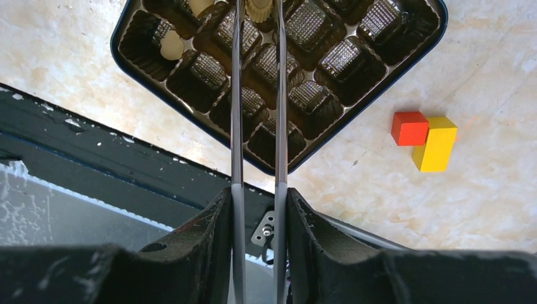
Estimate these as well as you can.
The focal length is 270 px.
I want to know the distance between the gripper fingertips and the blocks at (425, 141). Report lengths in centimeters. Approximately 19.4 cm.
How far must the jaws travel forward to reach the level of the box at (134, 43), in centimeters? Roughly 13.4 cm ahead of the tips.
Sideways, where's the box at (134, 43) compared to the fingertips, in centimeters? It's 10.6 cm left.
